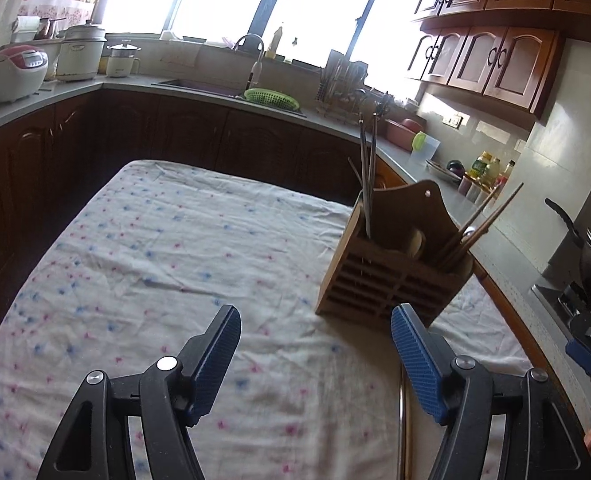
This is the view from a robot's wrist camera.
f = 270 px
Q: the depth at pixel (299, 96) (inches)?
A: 61.9 inches
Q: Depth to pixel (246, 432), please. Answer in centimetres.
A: 20.4 centimetres
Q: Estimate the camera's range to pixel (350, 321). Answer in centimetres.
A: 36.0 centimetres
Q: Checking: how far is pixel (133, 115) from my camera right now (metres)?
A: 1.030 metres
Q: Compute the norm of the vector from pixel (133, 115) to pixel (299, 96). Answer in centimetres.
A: 100.3 centimetres
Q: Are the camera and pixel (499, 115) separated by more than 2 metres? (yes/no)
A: no
